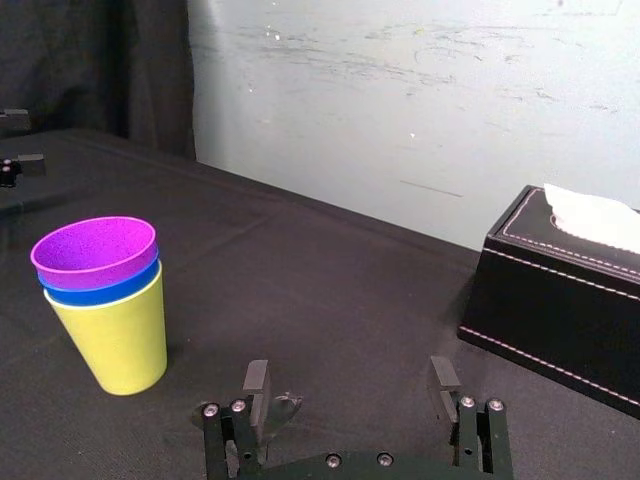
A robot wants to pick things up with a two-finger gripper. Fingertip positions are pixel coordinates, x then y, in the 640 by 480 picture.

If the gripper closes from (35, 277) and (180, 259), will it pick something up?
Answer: Yes

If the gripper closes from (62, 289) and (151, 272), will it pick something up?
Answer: No

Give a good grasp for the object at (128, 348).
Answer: [[24, 307], [178, 265]]

